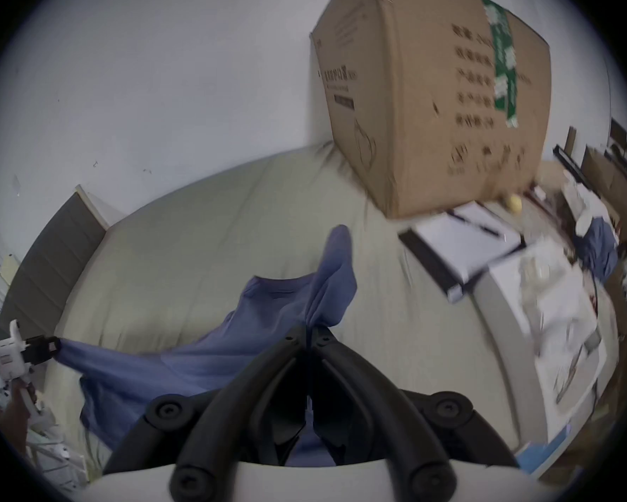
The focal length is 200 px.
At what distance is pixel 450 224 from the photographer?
0.34 m

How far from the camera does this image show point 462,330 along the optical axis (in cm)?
22.1

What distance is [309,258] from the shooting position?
0.36m

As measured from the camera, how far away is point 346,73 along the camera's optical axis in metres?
0.35

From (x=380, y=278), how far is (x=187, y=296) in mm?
369

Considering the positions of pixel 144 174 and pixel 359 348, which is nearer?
pixel 359 348

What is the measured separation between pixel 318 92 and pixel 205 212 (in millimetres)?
650

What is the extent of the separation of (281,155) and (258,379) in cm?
85.3

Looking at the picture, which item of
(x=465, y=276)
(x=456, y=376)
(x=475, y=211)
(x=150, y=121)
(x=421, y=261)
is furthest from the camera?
(x=150, y=121)

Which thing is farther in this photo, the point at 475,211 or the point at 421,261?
the point at 475,211

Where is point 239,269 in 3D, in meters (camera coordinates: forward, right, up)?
(0.376, -0.145, -0.036)

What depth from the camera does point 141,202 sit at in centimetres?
84.4

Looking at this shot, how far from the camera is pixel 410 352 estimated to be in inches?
8.79

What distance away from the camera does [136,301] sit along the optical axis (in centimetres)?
36.5

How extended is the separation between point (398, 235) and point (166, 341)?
1.598 feet

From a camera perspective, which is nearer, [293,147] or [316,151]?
[316,151]

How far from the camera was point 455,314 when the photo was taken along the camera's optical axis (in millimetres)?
239

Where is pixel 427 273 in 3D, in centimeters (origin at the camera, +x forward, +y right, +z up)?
(29.5, 18.7, -3.7)

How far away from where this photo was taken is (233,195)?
59.9 cm

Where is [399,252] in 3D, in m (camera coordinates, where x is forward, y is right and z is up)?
(0.336, 0.153, -0.004)

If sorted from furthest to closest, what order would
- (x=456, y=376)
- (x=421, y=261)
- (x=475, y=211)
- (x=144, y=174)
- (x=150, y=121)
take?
(x=144, y=174)
(x=150, y=121)
(x=475, y=211)
(x=421, y=261)
(x=456, y=376)

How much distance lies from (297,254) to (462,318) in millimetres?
303

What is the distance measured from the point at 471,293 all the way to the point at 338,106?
632 millimetres
